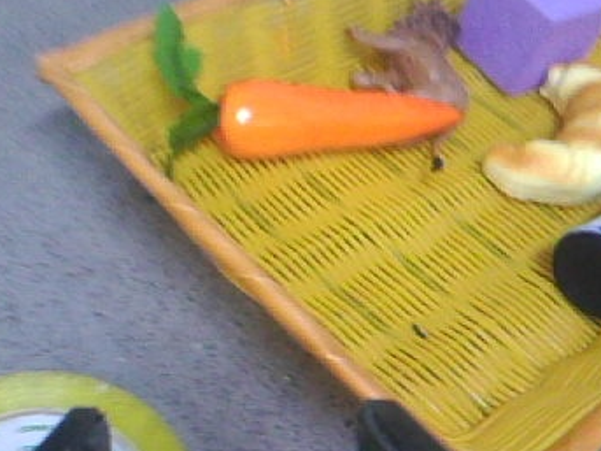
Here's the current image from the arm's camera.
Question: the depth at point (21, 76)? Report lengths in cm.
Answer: Its depth is about 47.7 centimetres.

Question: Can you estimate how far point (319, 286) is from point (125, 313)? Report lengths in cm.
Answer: 9.3 centimetres or so.

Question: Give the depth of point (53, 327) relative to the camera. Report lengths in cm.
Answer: The camera is 37.2 centimetres from point (53, 327).

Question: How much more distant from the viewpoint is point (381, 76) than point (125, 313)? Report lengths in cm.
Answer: Something like 13.0 centimetres.

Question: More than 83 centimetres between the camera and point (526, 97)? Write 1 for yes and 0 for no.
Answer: 0

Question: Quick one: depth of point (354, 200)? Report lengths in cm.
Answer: That's 45.7 centimetres.

